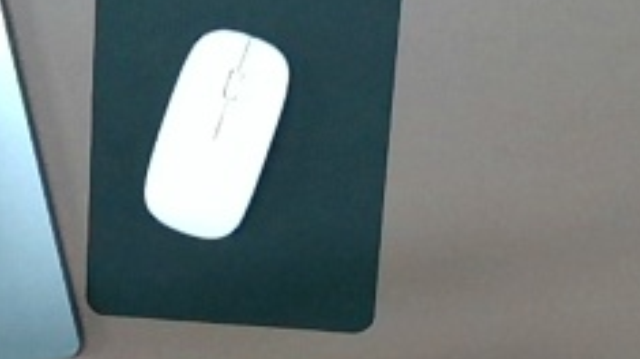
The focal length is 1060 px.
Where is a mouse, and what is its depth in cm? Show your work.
Pixel: (227, 99)
Opposite edges: (184, 231), (249, 35)
Apparent size = √((249 - 184)² + (231 - 35)²) = 206 px
Actual size ≈ 11.2 cm
Distance = focal length · actual size / apparent size = 1060 · 11.2 / 206 = 57.6 cm
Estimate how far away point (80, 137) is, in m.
0.581
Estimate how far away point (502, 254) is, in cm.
59.0
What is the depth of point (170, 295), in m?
0.598
